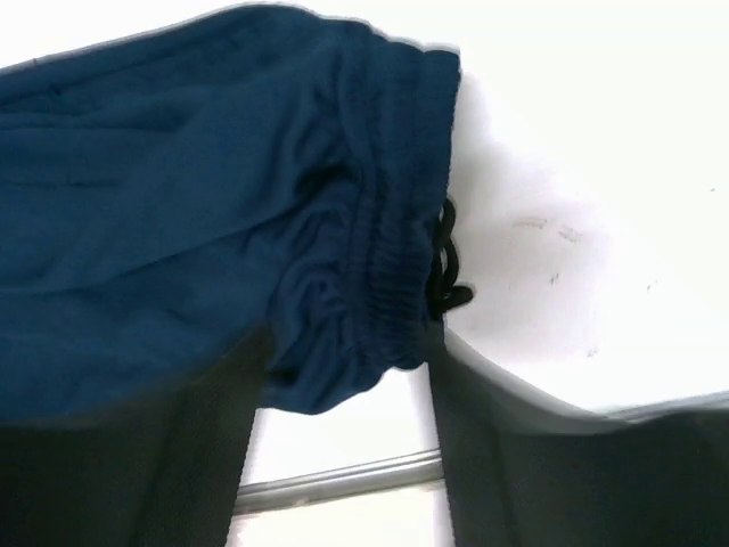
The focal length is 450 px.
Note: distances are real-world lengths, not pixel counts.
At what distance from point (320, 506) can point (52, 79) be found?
0.334 meters

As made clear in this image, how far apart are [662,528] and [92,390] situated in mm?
341

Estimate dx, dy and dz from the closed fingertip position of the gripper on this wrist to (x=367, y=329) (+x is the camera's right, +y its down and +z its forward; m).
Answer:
(0.007, 0.007, 0.060)

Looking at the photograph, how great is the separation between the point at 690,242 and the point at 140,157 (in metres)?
0.284

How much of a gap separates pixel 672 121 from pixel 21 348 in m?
0.401

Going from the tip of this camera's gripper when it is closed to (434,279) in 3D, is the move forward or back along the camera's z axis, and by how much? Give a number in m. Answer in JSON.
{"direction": "forward", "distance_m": 0.059}

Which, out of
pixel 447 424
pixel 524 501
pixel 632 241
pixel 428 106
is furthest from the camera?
pixel 632 241

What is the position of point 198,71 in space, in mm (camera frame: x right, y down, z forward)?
(-80, -101, 213)

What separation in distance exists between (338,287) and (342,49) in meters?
0.102

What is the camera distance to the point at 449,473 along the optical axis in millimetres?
110

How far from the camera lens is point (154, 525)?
0.240ft

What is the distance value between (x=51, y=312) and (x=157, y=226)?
11.6cm

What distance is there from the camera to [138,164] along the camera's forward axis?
22.5 centimetres

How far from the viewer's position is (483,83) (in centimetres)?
20.6

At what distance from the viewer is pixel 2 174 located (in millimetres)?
246

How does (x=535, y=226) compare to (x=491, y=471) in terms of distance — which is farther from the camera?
(x=535, y=226)

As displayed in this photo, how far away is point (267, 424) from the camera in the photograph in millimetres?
326

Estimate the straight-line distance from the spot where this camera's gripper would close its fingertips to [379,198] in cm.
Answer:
6.7

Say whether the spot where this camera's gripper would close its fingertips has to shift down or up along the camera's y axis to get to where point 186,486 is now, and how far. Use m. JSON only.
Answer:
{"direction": "down", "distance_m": 0.022}

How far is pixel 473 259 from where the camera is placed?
246 millimetres

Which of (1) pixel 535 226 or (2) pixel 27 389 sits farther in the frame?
(2) pixel 27 389

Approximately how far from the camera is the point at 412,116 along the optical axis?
0.595ft

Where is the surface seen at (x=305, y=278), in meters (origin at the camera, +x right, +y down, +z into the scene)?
(-0.029, -0.001, 0.216)

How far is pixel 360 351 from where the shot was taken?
0.218 m

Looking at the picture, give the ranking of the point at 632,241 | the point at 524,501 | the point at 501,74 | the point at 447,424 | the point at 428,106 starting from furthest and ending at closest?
the point at 632,241 → the point at 501,74 → the point at 428,106 → the point at 447,424 → the point at 524,501

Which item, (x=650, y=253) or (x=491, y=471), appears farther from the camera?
(x=650, y=253)

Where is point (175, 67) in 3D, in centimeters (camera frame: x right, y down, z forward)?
(-9.1, -10.3, 21.4)
